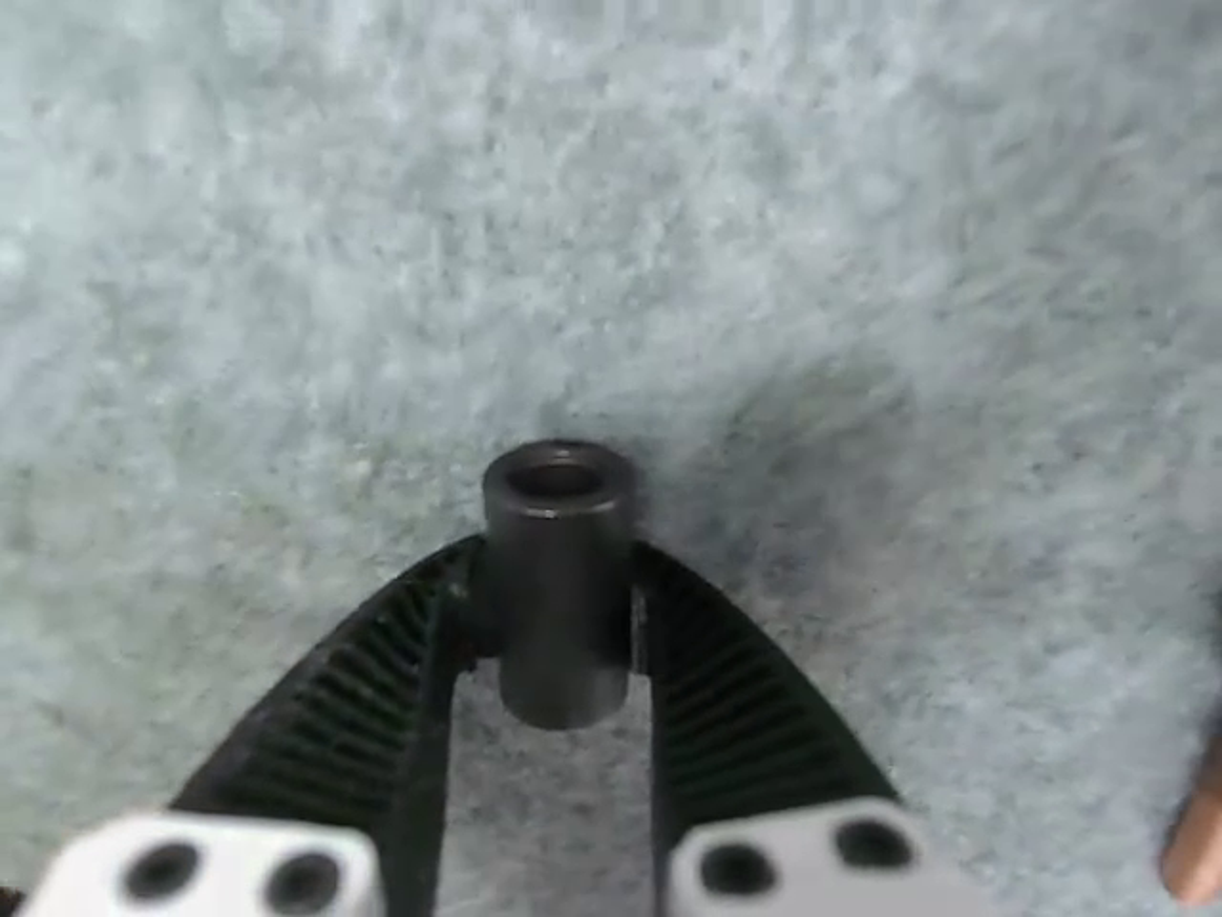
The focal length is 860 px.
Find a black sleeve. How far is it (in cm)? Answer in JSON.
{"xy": [558, 633], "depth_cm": 11.2}
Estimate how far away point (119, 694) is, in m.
0.137
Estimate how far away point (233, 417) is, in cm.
11.4
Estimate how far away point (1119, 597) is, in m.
0.131
